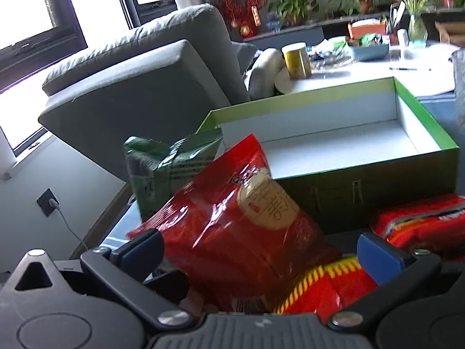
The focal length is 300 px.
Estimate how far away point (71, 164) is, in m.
1.086
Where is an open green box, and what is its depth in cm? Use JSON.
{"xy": [337, 144], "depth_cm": 37.8}
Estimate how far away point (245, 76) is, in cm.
90.8
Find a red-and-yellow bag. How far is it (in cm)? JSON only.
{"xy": [321, 287], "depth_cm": 13.5}
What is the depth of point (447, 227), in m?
0.153
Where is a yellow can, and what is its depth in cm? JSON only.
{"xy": [297, 61], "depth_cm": 95.1}
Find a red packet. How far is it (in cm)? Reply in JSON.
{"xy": [440, 224], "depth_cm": 15.6}
